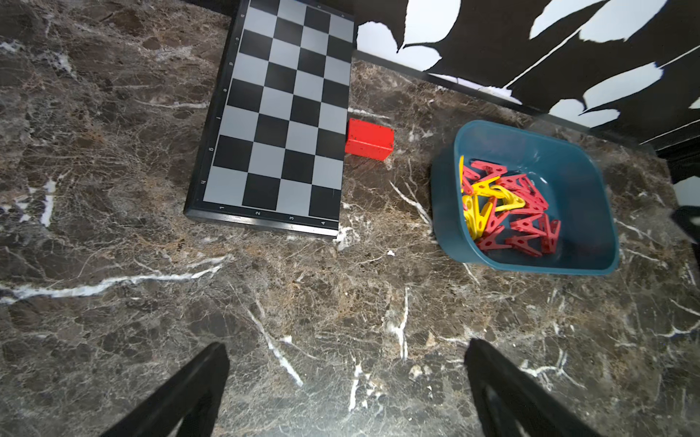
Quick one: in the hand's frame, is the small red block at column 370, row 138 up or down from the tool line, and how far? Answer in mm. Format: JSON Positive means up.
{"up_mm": 29}
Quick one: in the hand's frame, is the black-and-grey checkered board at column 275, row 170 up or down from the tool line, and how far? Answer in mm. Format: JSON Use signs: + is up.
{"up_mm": 11}
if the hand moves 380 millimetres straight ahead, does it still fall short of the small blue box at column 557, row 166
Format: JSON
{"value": false}
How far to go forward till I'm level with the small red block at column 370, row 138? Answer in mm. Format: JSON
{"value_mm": 234}
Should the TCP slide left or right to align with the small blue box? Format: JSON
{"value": "right"}
